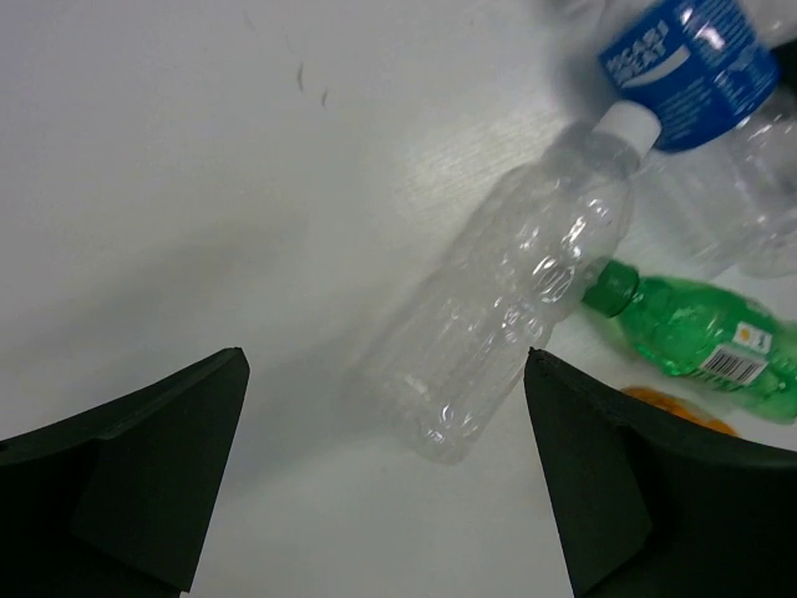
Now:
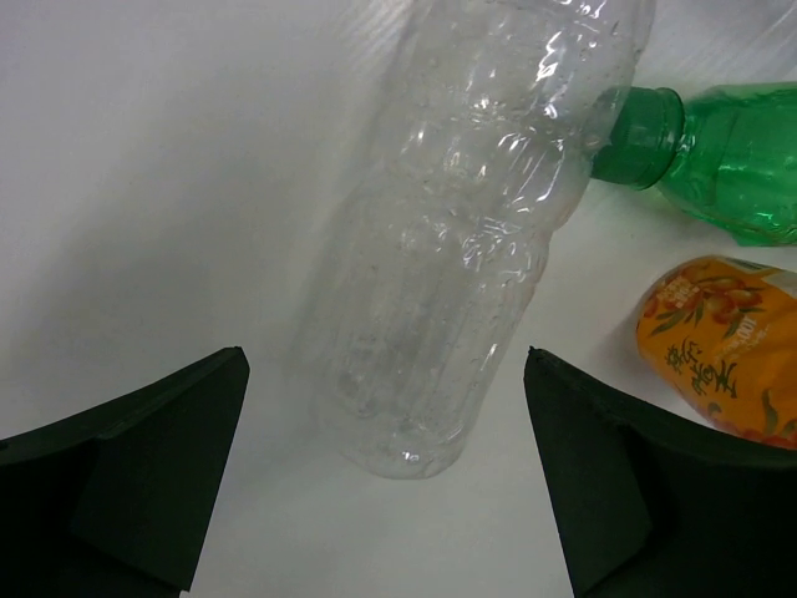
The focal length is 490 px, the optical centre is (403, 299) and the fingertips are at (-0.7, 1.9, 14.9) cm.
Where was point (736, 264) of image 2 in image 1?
[660, 393]
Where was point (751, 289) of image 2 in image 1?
[666, 405]
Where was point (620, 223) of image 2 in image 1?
[591, 347]
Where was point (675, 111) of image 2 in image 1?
[634, 278]
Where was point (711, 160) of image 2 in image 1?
[652, 311]
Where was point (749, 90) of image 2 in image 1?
[678, 281]
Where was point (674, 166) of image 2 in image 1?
[630, 308]
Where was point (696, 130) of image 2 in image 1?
[645, 292]
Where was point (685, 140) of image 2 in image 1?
[638, 295]
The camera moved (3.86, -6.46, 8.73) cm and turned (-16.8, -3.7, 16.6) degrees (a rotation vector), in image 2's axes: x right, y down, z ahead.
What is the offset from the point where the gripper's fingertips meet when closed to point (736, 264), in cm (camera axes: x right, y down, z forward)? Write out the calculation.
Same point in image 1: (660, 393)
Lens distortion: small
With the camera's turn undone = (660, 393) rotated by (16.8, 3.7, -16.6) degrees = (700, 165)
Shift in y = 165 − 264 = -99 px
Pixels from centre = 165 − 299 = -134 px
Depth = (focal length × move down − pixels from centre × move ahead) / shift = (490 × (-6.46) − (-134) × 8.73) / (-99) = (-3165.4 − (-1169.82)) / (-99) = -1995.58 / (-99) = 20.2 cm
Right of the camera ≈ 13.9 cm
Down from the camera ≈ -1.5 cm
From the fingertips = (right, down, depth) − fingertips = (13.9, -1.5, 20.2) − (-0.7, 1.9, 14.9) = (14.6, -3.4, 5.3) cm
Between the fingers? no
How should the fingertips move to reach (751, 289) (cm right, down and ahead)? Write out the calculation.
Same point in image 1: (666, 405)
Lens distortion: small
With the camera's turn undone = (666, 405) rotated by (16.8, 3.7, -16.6) degrees = (708, 175)
Shift in y = 175 − 289 = -114 px
Pixels from centre = 175 − 299 = -124 px
Depth = (focal length × move down − pixels from centre × move ahead) / shift = (490 × (-6.46) − (-124) × 8.73) / (-114) = (-3165.4 − (-1082.52)) / (-114) = -2082.88 / (-114) = 18.3 cm
Right of the camera ≈ 13.2 cm
Down from the camera ≈ -0.4 cm
From the fingertips = (right, down, depth) − fingertips = (13.2, -0.4, 18.3) − (-0.7, 1.9, 14.9) = (13.9, -2.3, 3.4) cm
Between the fingers? no
